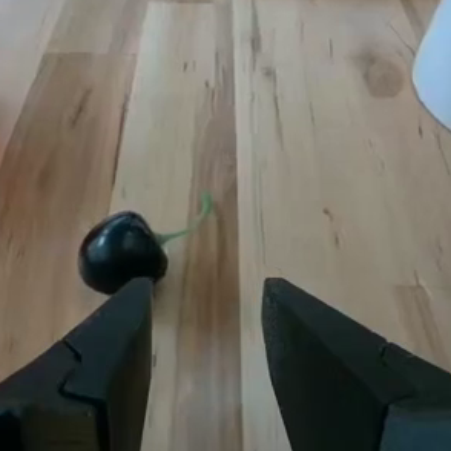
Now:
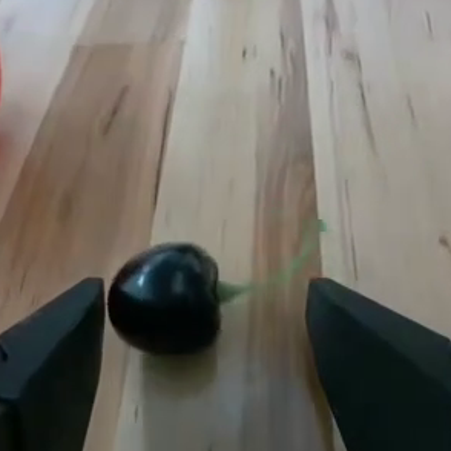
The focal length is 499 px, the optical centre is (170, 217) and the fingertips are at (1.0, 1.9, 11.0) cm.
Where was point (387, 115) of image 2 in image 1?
[293, 120]
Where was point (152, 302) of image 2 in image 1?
[111, 258]
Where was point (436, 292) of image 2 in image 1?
[319, 248]
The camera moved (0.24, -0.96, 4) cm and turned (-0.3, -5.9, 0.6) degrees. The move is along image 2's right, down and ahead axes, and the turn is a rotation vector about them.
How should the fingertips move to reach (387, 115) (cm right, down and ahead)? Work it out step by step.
Same point in image 1: (293, 120)
Lens distortion: small
With the camera's turn undone = (293, 120) rotated by (0.3, 5.9, -0.6) degrees = (348, 113)
Disparity in x = 348 - 387 = -39 px
Pixels from centre = 348 - 170 = 178 px
Depth = (focal length * move right - pixels from centre * move ahead) / disparity = (499 * 0.24 - 178 * 4) / (-39) = (119.76 - 712) / (-39) = -592.24 / (-39) = 15.2 cm
Right of the camera = (x - centre x) * depth / focal length = (387 - 170) * 15.2 / 499 = 6.6 cm
Down from the camera = (y - centre y) * depth / focal length = (115 - 217) * 15.2 / 499 = -3.1 cm
From the fingertips = (right, down, depth) - fingertips = (6.6, -3.1, 15.2) - (1.0, 1.9, 11.0) = (5.6, -5.0, 4.2) cm
If I closed now, would that point be between the fingertips? no
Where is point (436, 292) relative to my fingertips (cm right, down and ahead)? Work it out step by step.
Same point in image 1: (319, 248)
Lens distortion: small
With the camera's turn undone = (319, 248) rotated by (0.3, 5.9, -0.6) degrees = (377, 245)
Disparity in x = 377 - 436 = -59 px
Pixels from centre = 377 - 170 = 207 px
Depth = (focal length * move right - pixels from centre * move ahead) / disparity = (499 * 0.24 - 207 * 4) / (-59) = (119.76 - 828) / (-59) = -708.24 / (-59) = 12.0 cm
Right of the camera = (x - centre x) * depth / focal length = (436 - 170) * 12.0 / 499 = 6.4 cm
Down from the camera = (y - centre y) * depth / focal length = (292 - 217) * 12.0 / 499 = 1.8 cm
From the fingertips = (right, down, depth) - fingertips = (6.4, 1.8, 12.0) - (1.0, 1.9, 11.0) = (5.4, -0.1, 1.0) cm
If I closed now, would that point be between the fingertips? no
